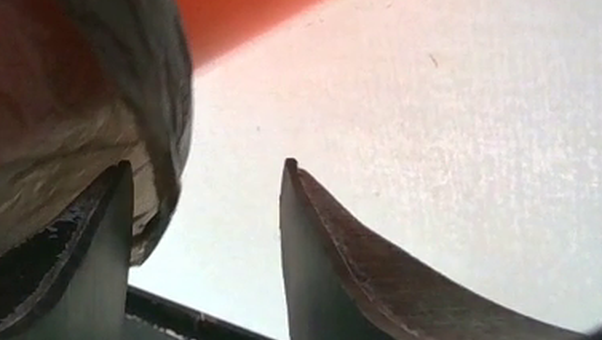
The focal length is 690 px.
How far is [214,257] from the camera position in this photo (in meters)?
0.502

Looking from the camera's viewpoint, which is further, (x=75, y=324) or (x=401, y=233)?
(x=401, y=233)

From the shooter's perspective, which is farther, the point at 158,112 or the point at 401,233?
the point at 401,233

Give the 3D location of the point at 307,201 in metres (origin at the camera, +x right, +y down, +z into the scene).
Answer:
(0.001, 0.005, 0.120)

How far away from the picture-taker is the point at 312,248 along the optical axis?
10.6 centimetres

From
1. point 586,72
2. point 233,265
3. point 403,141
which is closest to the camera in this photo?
point 586,72

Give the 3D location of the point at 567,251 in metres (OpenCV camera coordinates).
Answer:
(0.120, 0.036, 0.338)

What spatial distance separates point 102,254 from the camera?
0.105 m

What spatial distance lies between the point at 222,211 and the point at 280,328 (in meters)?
0.092

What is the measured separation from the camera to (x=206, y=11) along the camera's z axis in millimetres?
155

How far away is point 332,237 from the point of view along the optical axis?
0.342 ft

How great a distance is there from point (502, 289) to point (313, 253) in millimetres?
287

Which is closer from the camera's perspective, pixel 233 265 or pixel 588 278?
pixel 588 278

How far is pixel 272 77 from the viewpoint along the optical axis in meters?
0.395

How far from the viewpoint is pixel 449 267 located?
38.2 centimetres

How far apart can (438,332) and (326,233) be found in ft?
0.119

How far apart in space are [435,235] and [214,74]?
0.523ft

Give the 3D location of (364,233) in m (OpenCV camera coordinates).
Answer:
(0.009, 0.010, 0.108)

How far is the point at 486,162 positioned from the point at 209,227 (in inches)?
8.59

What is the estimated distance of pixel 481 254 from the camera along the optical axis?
36.7 centimetres

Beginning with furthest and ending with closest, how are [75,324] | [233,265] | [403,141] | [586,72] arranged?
[233,265], [403,141], [586,72], [75,324]

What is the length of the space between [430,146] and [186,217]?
0.215 m

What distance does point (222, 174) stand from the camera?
0.457 meters
